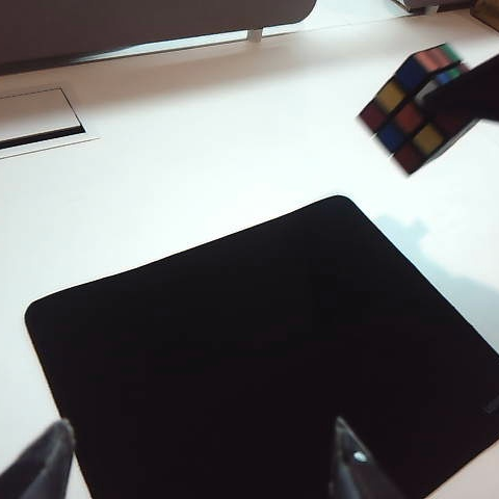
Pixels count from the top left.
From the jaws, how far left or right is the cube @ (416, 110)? 4.7 in to the right.
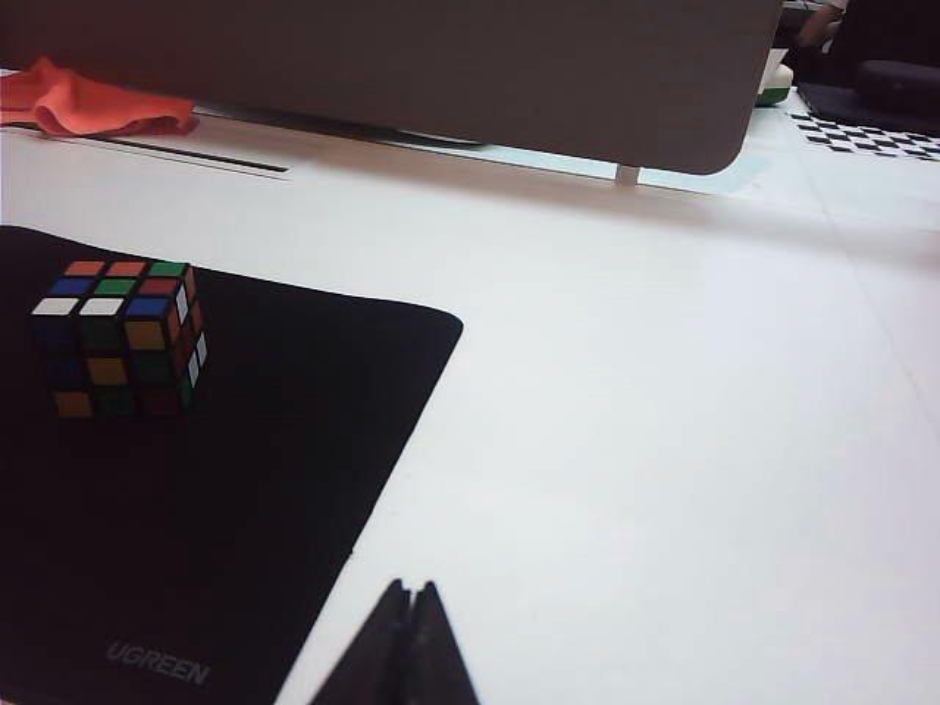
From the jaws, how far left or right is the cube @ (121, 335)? 6.1 in to the left.
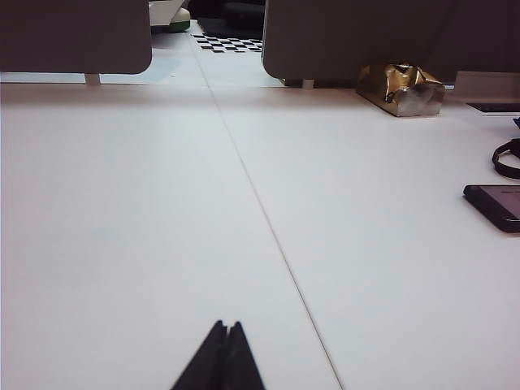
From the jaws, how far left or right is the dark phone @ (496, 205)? 10.0 in to the right.
